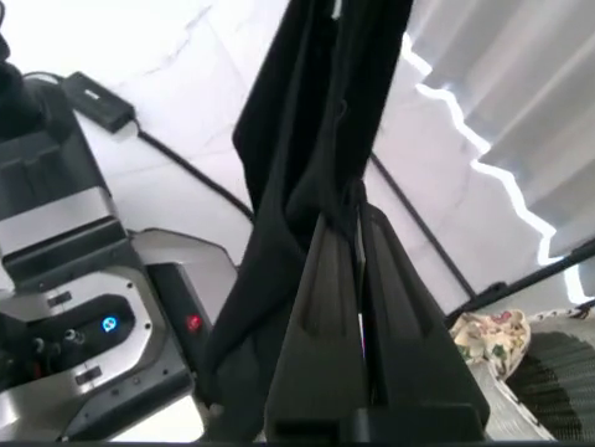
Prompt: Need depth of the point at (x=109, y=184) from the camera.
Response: 111.9 centimetres, roughly.

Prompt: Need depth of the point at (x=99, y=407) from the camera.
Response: 48.5 centimetres, roughly.

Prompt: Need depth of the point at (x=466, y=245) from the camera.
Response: 133.3 centimetres, roughly.

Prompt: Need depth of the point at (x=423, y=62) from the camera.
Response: 163.8 centimetres, roughly.

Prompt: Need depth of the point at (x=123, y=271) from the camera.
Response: 55.6 centimetres, roughly.

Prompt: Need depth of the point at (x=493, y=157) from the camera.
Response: 147.9 centimetres, roughly.

